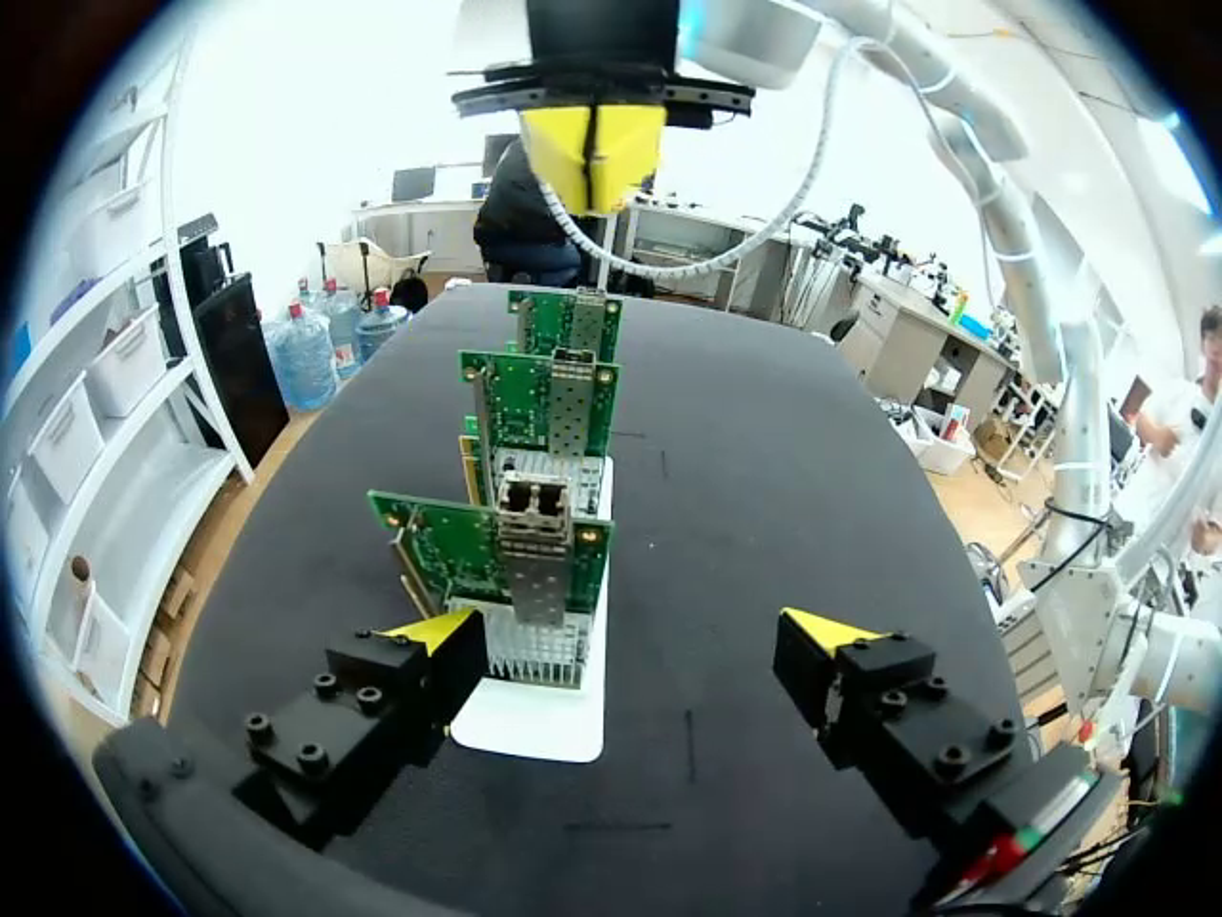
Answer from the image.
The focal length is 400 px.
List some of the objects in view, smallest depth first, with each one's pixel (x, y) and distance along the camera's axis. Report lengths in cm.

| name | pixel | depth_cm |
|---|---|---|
| green circuit board | [453, 549] | 10.4 |
| green circuit board | [560, 405] | 15.2 |
| white plastic tray | [526, 721] | 17.5 |
| green circuit board | [547, 321] | 21.1 |
| white desk | [898, 335] | 152.5 |
| white storage bin | [944, 457] | 167.4 |
| computer monitor | [417, 184] | 180.7 |
| computer monitor | [495, 144] | 184.4 |

